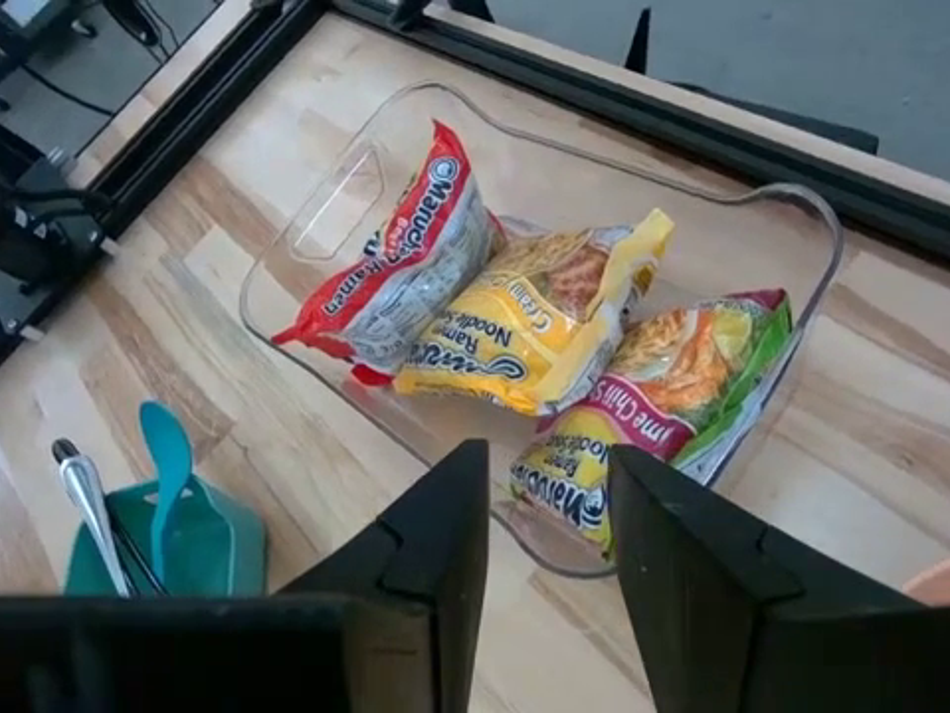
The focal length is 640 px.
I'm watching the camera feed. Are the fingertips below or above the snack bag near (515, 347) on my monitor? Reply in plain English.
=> The fingertips appear below the snack bag near (515, 347) in the 2D image.
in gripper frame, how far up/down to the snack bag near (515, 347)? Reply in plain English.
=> The up/down move of the end effector in its own frame that lines it up with the snack bag near (515, 347) is 0.041 m down.
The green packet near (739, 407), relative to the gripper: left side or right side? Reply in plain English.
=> To center on the green packet near (739, 407), the arm must translate right.
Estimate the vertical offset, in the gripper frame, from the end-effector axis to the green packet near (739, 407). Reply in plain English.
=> The up/down move of the end effector in its own frame that lines it up with the green packet near (739, 407) is 0.039 m down.
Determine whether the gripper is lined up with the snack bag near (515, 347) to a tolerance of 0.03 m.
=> No
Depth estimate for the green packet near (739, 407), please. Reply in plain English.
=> The green packet near (739, 407) appears at a camera distance of 0.224 m.
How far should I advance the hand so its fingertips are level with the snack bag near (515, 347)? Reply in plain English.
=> Depth-wise, along the approach, the snack bag near (515, 347) lies in front of the fingers by 0.177 m.
